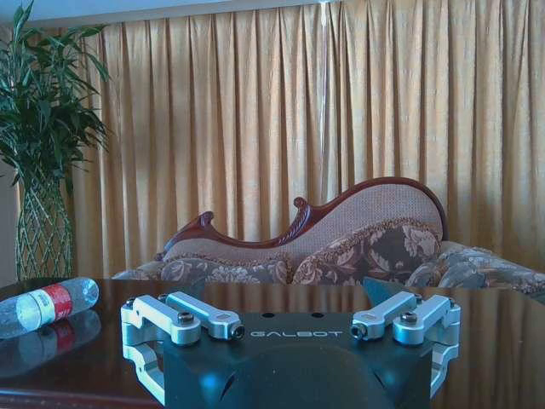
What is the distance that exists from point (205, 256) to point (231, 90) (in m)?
1.339

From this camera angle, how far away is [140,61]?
260.1 cm

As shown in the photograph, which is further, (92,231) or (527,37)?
(92,231)

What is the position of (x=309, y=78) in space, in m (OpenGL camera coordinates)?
(0.296, 0.934, -2.426)

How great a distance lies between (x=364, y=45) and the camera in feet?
7.870

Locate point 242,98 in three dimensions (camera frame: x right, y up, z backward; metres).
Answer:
(-0.201, 0.817, -2.509)

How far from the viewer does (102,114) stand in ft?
8.721

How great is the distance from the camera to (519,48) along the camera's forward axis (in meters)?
2.265

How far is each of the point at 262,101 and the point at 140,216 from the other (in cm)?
132.2

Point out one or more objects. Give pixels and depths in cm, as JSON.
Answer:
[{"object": "tabletop", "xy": [256, 296], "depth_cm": 68.7}, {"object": "bottle", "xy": [47, 305], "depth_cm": 55.4}]

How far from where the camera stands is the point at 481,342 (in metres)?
0.483

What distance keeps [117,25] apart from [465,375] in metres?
3.096

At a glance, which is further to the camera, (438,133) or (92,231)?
(92,231)

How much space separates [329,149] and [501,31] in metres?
1.407

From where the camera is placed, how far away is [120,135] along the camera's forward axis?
2.658 metres

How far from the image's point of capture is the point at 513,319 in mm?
564

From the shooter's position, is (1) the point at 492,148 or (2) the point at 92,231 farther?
(2) the point at 92,231

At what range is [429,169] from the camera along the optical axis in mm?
2388
